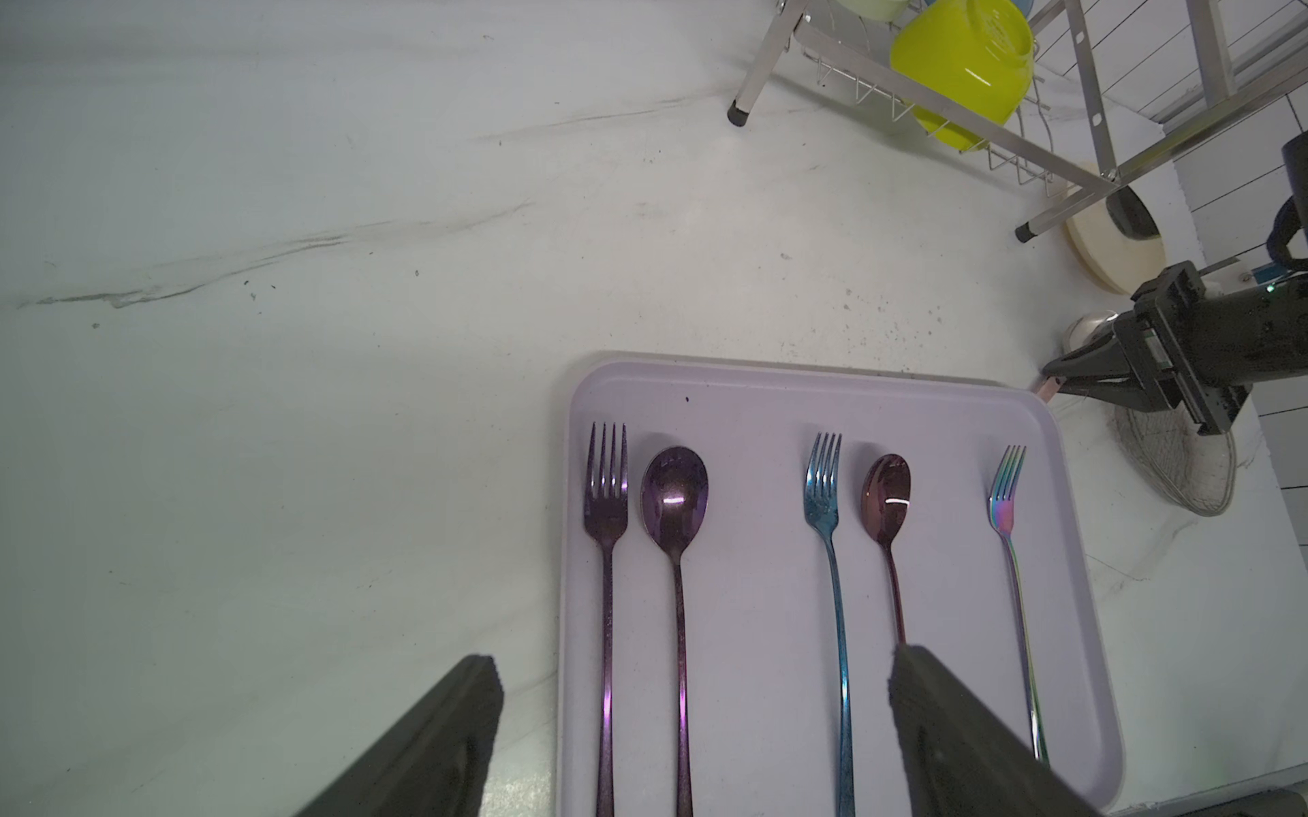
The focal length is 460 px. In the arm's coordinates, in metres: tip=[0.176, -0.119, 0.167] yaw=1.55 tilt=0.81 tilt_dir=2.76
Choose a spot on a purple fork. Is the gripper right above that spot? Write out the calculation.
Purple fork: at (606, 474)
Spot straight below the gripper: (557, 595)
Offset right in the image ≈ 0.023 m
Offset up in the image ≈ 0.057 m
Image right, in the arm's axes = (cos(yaw), sin(yaw)) = (cos(1.55), sin(1.55)) = (0.021, 1.000)
Image up, in the arm's axes = (-sin(yaw), cos(yaw)) = (-1.000, 0.021)
Move = offset right * image right + offset up * image up = 0.023 * (0.021, 1.000) + 0.057 * (-1.000, 0.021) = (-0.057, 0.024) m
Target = tip + move = (0.176, -0.119) + (-0.057, 0.024) = (0.119, -0.095) m
Distance to move = sqrt((-0.057)^2 + 0.024^2) = 0.062 m
Lined up (within 0.02 m)? 0.062 >= 0.02, so no
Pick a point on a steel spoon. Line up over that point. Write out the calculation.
Steel spoon: at (674, 489)
Spot straight below the gripper: (557, 595)
Offset right in the image ≈ 0.057 m
Offset up in the image ≈ 0.050 m
Image right, in the arm's axes = (cos(yaw), sin(yaw)) = (cos(1.55), sin(1.55)) = (0.021, 1.000)
Image up, in the arm's axes = (-sin(yaw), cos(yaw)) = (-1.000, 0.021)
Move = offset right * image right + offset up * image up = 0.057 * (0.021, 1.000) + 0.050 * (-1.000, 0.021) = (-0.049, 0.058) m
Target = tip + move = (0.176, -0.119) + (-0.049, 0.058) = (0.127, -0.061) m
Distance to move = sqrt((-0.049)^2 + 0.058^2) = 0.076 m
Lined up to begin with (within 0.02 m)? 0.076 >= 0.02, so no
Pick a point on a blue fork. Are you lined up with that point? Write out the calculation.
Blue fork: at (824, 461)
Spot straight below the gripper: (557, 595)
Offset right in the image ≈ 0.169 m
Offset up in the image ≈ 0.073 m
Image right, in the arm's axes = (cos(yaw), sin(yaw)) = (cos(1.55), sin(1.55)) = (0.021, 1.000)
Image up, in the arm's axes = (-sin(yaw), cos(yaw)) = (-1.000, 0.021)
Move = offset right * image right + offset up * image up = 0.169 * (0.021, 1.000) + 0.073 * (-1.000, 0.021) = (-0.069, 0.171) m
Target = tip + move = (0.176, -0.119) + (-0.069, 0.171) = (0.107, 0.052) m
Distance to move = sqrt((-0.069)^2 + 0.171^2) = 0.184 m
Lined up (within 0.02 m)? 0.184 >= 0.02, so no
